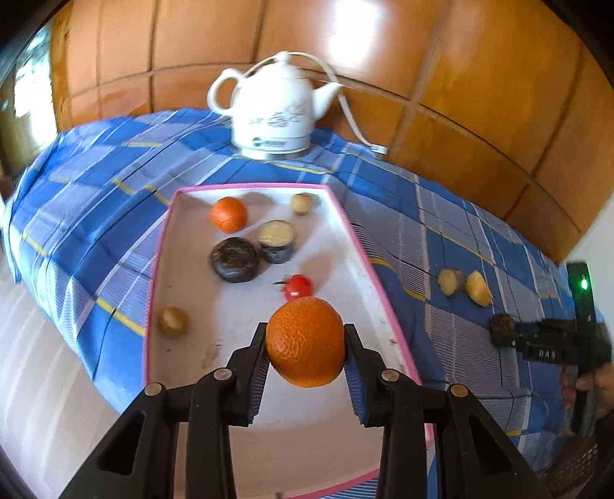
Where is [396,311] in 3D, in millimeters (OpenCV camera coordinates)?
(83, 40, 200)

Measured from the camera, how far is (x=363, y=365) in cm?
8.2

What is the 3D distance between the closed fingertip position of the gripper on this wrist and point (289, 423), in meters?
0.077

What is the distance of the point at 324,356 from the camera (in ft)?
0.302

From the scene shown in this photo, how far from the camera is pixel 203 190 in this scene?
249 millimetres

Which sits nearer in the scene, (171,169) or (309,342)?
(309,342)

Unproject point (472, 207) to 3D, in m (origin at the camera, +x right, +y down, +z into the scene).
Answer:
(0.405, -0.145, 0.452)

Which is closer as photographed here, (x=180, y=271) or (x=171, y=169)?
(x=180, y=271)

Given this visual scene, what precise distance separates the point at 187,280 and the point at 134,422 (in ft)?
0.540

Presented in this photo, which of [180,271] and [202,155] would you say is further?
[202,155]

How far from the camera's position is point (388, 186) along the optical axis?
39.3cm

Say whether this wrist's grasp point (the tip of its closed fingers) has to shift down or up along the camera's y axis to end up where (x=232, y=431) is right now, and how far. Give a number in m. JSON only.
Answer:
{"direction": "down", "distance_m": 0.078}

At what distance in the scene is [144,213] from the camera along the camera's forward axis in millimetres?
236

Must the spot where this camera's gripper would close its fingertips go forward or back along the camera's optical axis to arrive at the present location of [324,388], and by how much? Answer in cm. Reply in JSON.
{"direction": "forward", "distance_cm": 3.2}

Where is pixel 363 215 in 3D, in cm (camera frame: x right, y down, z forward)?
(8.1, -7.2, 31.3)

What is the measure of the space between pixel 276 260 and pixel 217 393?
0.551 feet

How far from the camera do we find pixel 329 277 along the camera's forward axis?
231mm

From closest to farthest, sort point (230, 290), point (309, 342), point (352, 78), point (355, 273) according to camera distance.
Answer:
point (309, 342), point (230, 290), point (355, 273), point (352, 78)

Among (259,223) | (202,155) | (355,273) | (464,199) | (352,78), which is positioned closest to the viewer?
(355,273)

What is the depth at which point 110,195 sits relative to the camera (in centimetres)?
24.5

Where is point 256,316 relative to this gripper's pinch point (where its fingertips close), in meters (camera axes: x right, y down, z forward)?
(-0.040, 0.006, 0.060)

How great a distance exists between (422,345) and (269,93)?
39.7cm

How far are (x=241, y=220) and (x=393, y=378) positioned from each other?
20.6 cm

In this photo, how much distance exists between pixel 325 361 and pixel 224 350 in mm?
106

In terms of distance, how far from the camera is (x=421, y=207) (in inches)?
14.96

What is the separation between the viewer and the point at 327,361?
92 mm

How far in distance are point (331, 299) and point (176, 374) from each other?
0.488ft
